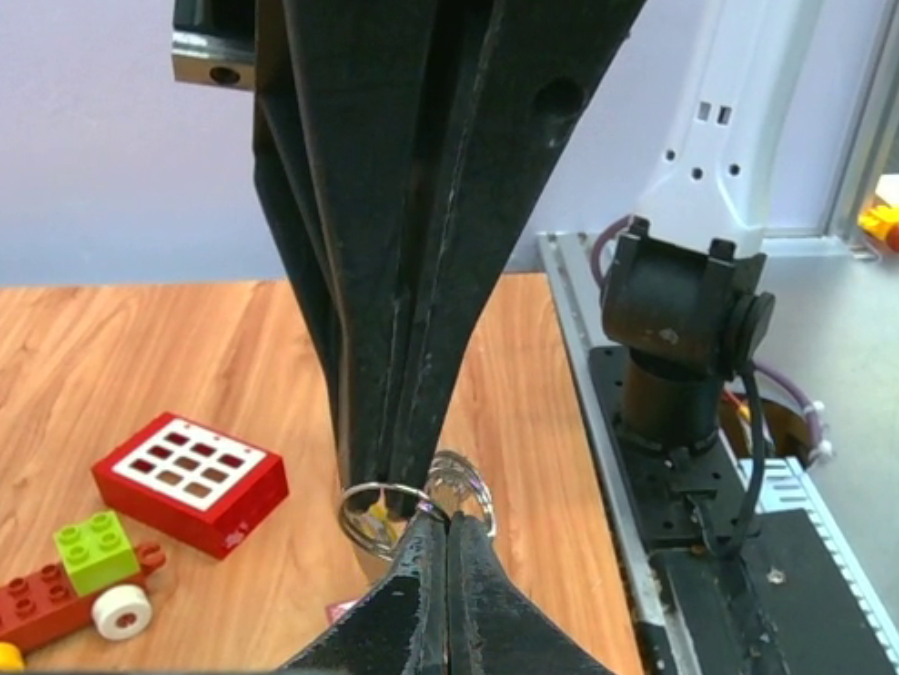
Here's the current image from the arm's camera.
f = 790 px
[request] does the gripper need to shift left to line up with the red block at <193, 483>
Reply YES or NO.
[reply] YES
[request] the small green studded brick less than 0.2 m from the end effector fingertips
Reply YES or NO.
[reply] NO
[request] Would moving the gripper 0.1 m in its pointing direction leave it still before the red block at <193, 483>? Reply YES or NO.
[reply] YES
